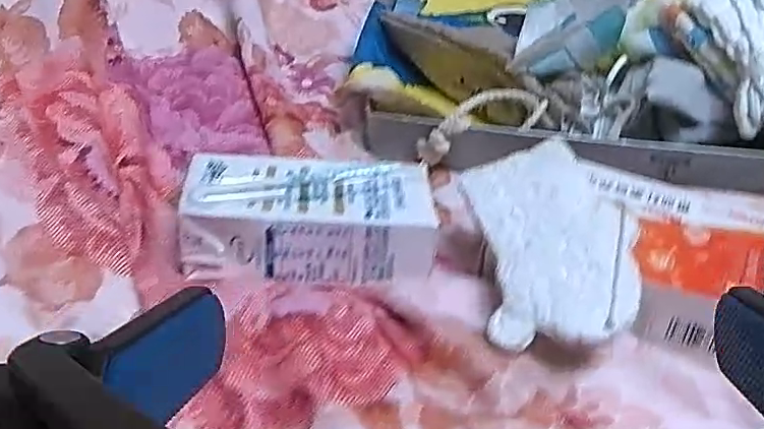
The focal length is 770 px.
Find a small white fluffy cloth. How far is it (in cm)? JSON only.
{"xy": [548, 250], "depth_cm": 30.4}
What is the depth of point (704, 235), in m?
0.334
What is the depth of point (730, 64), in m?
0.415
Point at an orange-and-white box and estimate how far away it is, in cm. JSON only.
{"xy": [701, 260], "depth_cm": 31.8}
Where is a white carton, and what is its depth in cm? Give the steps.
Position in the image: (309, 230)
Edges: (180, 214), (437, 227)
Size in pixels = sqrt((437 - 180)^2 + (227 - 214)^2) = 257 px
Real size ≈ 10.9 cm
Distance from the camera = focal length * real size / size in pixels = 770 * 10.9 / 257 = 32.7 cm
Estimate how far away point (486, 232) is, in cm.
31.6
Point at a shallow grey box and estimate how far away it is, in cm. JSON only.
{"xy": [625, 150], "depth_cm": 39.9}
